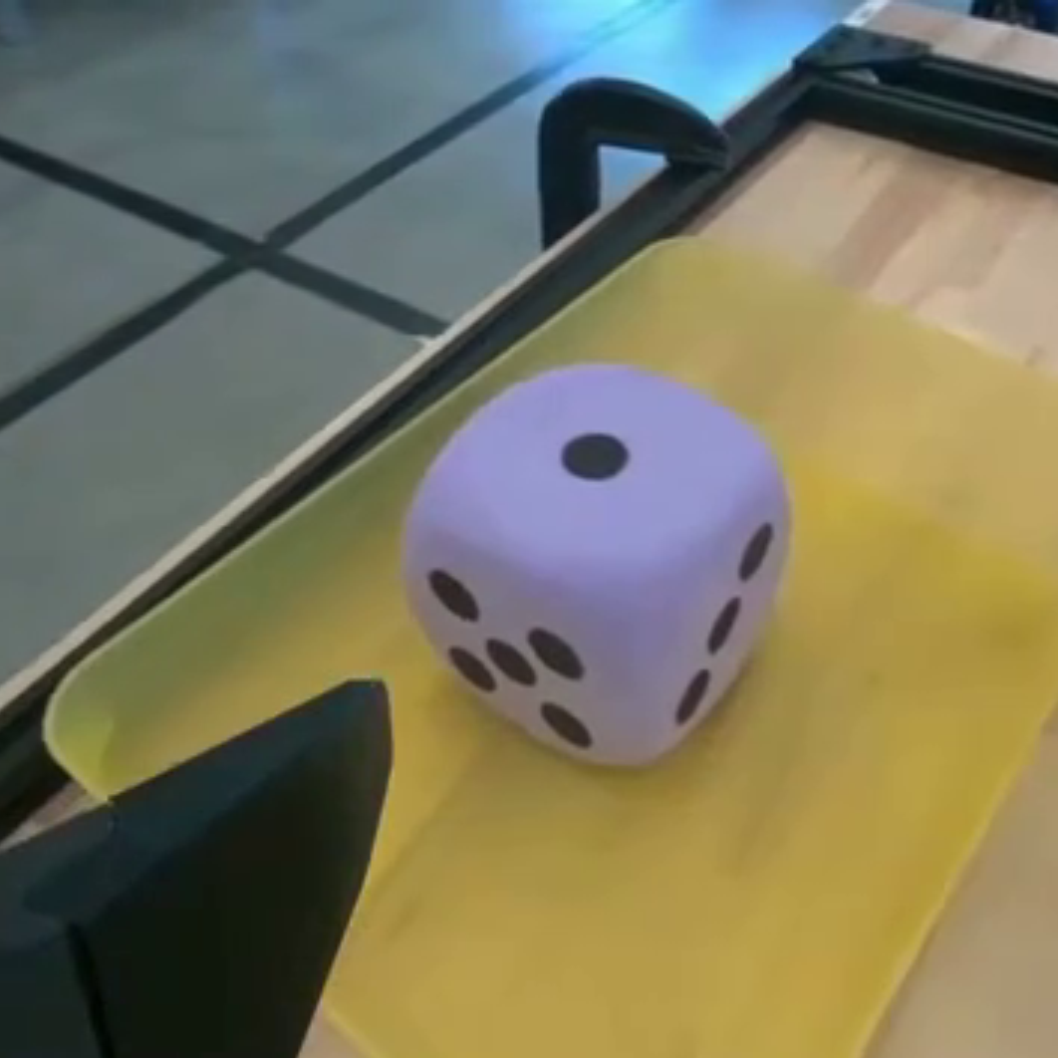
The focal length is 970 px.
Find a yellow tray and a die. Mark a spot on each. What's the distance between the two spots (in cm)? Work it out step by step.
Yellow tray: at (653, 922), depth ≈ 25.0 cm
Die: at (593, 554), depth ≈ 22.6 cm
Gap across the image ≈ 9.6 cm
Depth gap = 25.0 − 22.6 = 2.4 cm
Straight-line distance = √(gap across the image² + depth gap²) = √(9.6² + 2.4²) = 9.9 cm
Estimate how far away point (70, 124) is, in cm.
241.6
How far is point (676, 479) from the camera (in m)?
0.242
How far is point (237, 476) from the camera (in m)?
1.573
